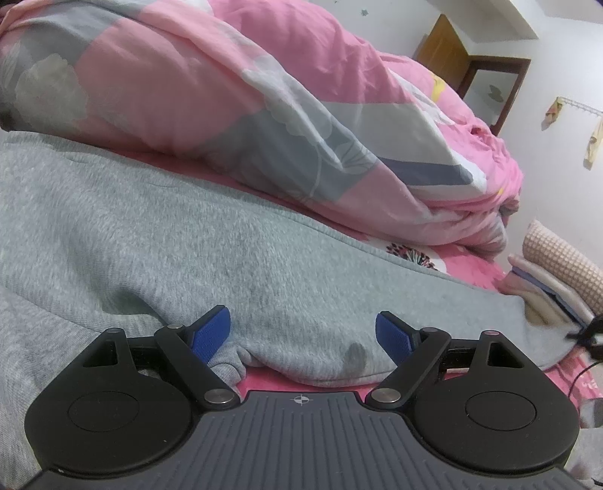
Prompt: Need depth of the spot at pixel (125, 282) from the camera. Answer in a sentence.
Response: It's about 13.0cm away.

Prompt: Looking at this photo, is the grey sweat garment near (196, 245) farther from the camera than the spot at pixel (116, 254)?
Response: yes

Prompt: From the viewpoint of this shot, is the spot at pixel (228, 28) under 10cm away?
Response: no

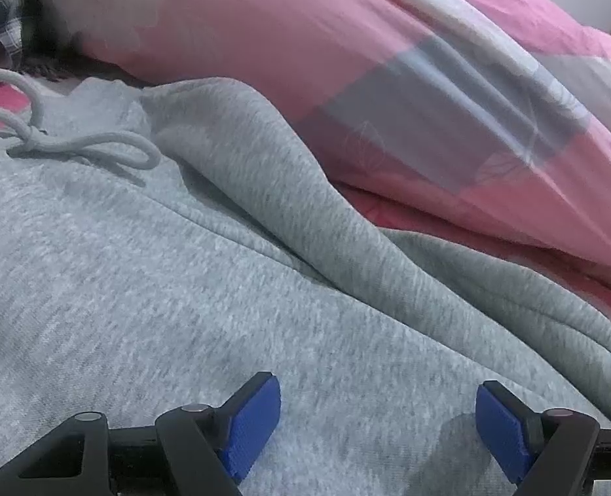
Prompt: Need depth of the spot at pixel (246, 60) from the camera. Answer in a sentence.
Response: It's about 35.7cm away.

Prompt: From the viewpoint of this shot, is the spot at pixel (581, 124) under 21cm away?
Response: no

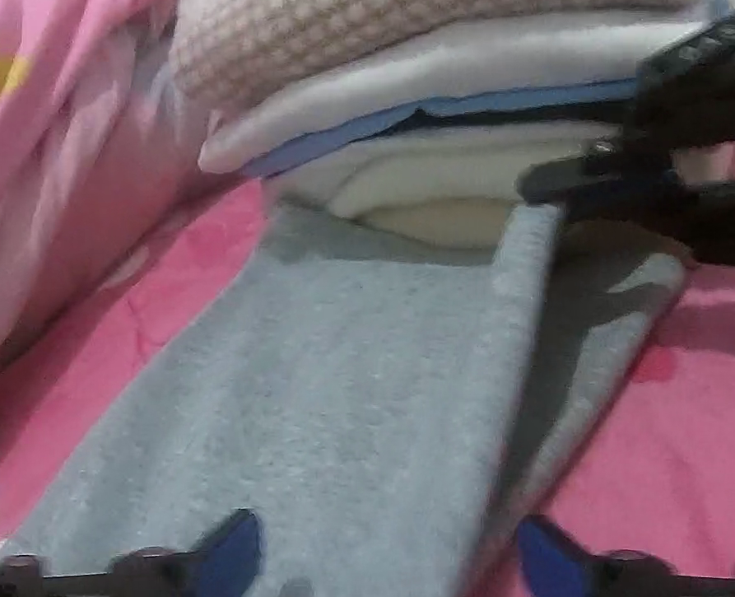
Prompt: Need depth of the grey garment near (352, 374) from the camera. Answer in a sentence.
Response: It's about 25.8cm away.

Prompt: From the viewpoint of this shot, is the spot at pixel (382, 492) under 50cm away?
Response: yes

